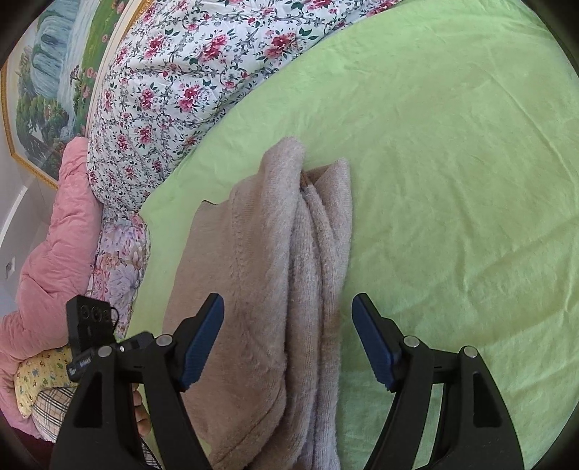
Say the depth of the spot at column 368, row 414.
Looks like 8.8 cm.
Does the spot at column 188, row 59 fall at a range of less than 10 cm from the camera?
No
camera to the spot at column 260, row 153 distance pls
Roughly 32.1 cm from the viewpoint.
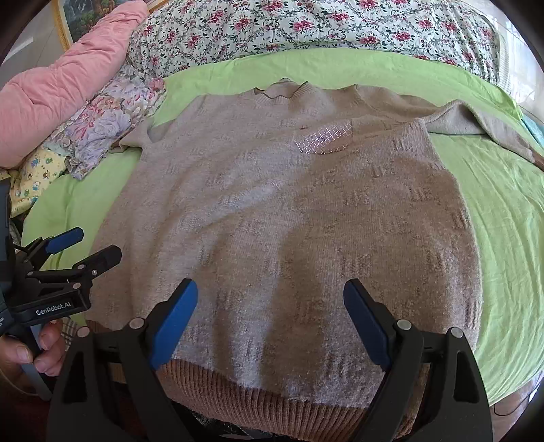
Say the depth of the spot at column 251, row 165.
Looks like 28.2 cm.
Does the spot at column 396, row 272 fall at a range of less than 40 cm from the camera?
Yes
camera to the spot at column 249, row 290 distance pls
Roughly 20.0 cm from the viewpoint.
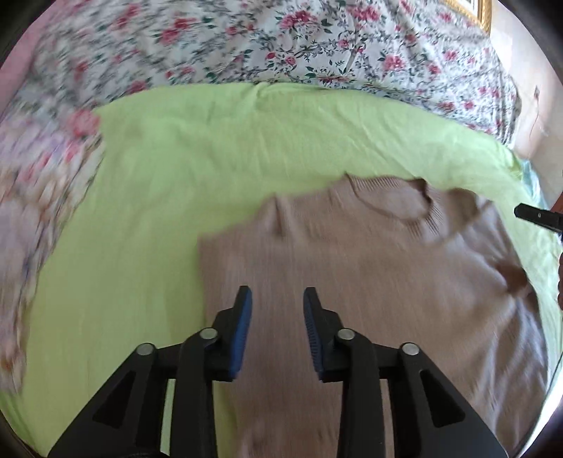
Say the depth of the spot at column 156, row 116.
Looks like 25.7 cm.
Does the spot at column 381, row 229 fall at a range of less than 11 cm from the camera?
No
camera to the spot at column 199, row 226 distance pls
Roughly 23.1 cm from the viewpoint.
